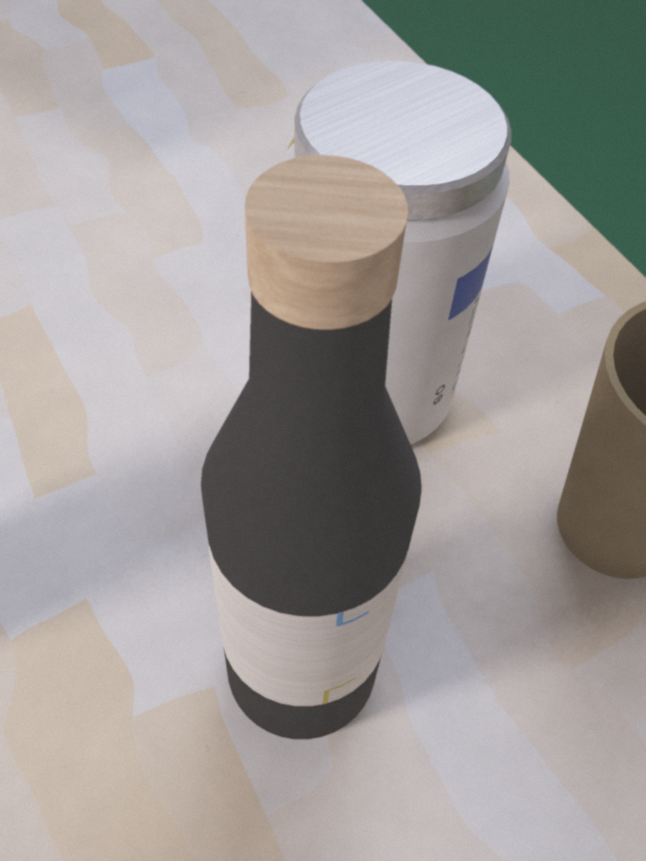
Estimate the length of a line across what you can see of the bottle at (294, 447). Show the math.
True size: about 5.3 cm
Edge pixels: (207, 452), (408, 442)
Size in pixels = sqrt((408 - 207)^2 + (452 - 442)^2) = 201 px
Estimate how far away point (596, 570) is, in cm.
37.3
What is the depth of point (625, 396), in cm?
29.2
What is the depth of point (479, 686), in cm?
34.2
